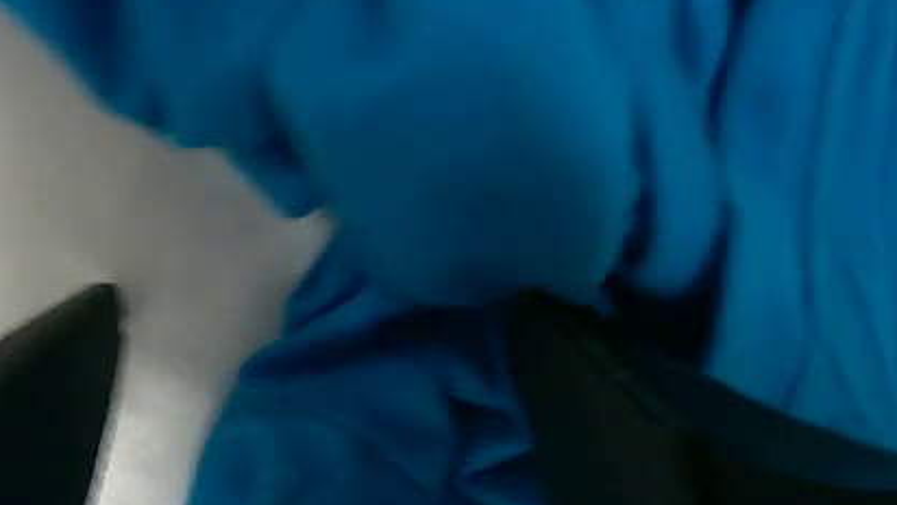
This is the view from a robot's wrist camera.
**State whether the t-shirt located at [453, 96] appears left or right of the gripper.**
Right

